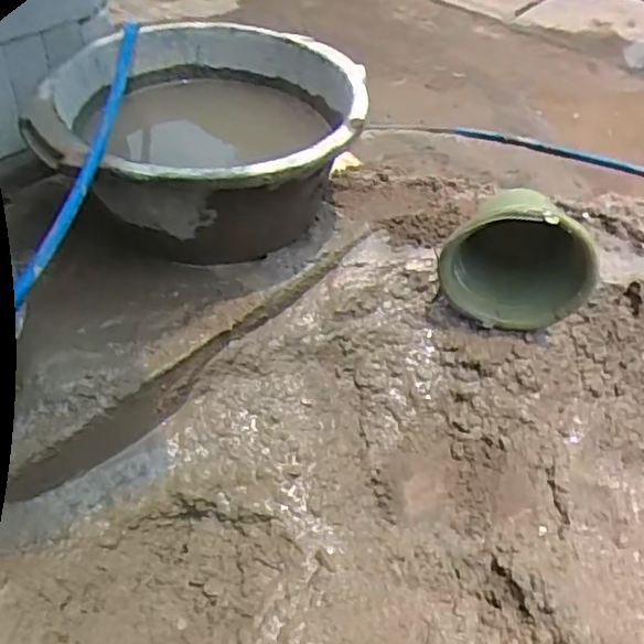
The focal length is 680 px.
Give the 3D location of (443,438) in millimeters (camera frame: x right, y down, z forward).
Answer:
(216, 207, 1208)

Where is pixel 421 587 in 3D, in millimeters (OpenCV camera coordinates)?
(152, 403, 1035)

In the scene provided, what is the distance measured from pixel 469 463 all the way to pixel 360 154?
0.832 metres

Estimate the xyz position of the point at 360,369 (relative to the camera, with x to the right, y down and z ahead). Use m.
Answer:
(0.068, 0.086, 1.224)

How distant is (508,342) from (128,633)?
789 millimetres

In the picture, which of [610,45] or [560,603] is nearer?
[560,603]

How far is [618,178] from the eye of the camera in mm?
1821

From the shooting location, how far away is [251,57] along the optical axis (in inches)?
51.32

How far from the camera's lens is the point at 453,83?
2092mm

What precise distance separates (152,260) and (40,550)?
0.486 metres

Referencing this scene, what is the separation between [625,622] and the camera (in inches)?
38.76

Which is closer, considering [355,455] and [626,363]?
[355,455]

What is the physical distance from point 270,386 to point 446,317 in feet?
1.188

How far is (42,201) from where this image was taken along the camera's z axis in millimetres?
1194

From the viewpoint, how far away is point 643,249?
4.462 feet

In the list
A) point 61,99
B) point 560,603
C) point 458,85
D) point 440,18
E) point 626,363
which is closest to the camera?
point 560,603

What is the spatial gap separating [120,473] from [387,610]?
0.443m

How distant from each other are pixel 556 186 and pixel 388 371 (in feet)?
2.737

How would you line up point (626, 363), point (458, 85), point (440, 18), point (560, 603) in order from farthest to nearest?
point (440, 18) > point (458, 85) > point (626, 363) > point (560, 603)

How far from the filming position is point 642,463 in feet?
3.929

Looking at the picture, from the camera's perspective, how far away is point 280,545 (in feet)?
3.394

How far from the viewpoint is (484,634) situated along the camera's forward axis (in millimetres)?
983

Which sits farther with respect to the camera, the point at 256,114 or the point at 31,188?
the point at 256,114
